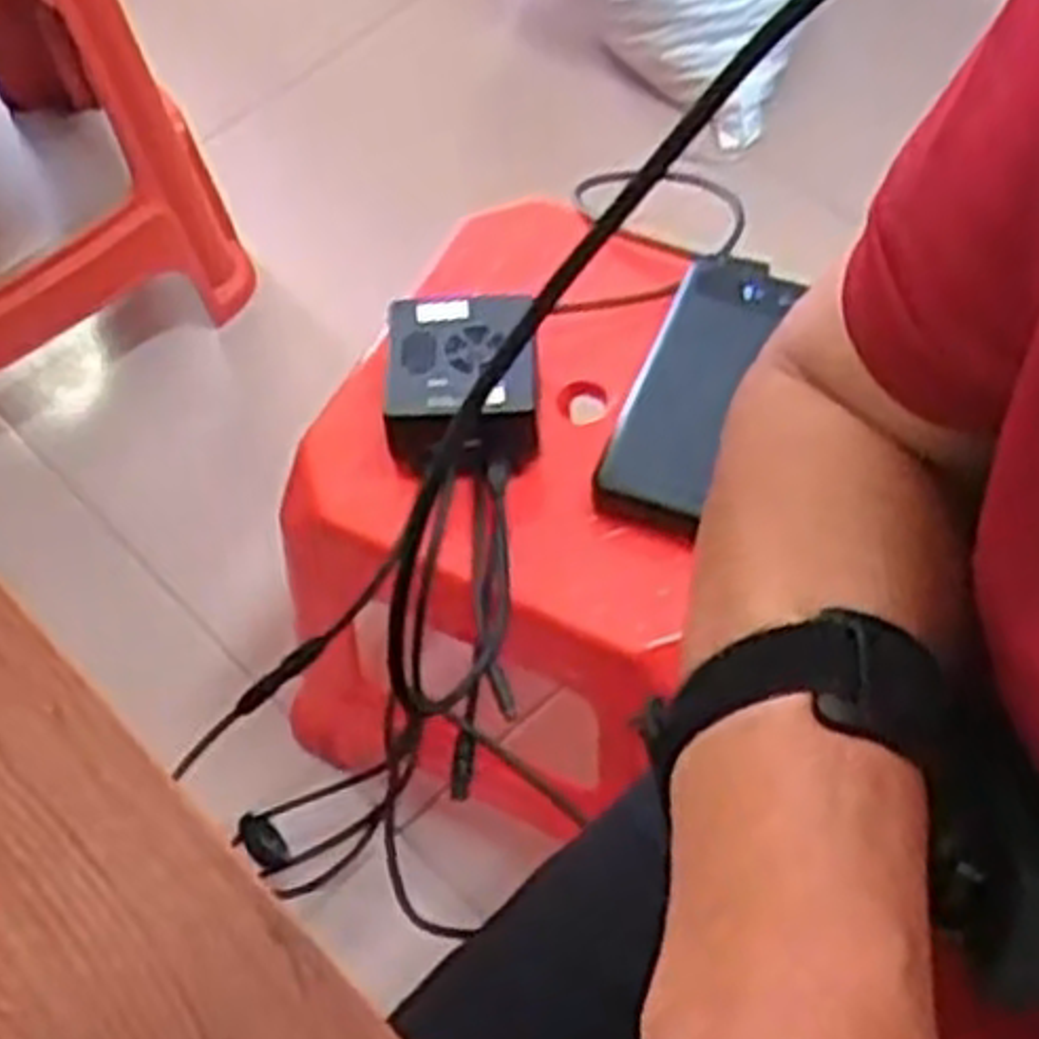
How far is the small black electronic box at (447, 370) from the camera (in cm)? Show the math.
Opposite edges: (467, 296), (467, 469)
Actual span ~ 8.7 cm
Span in pixels = 469 - 296 = 173 px
Focal length ~ 1420 px
Depth = focal length * actual span / span in pixels = 1420 * 8.7 / 173 = 71.4 cm
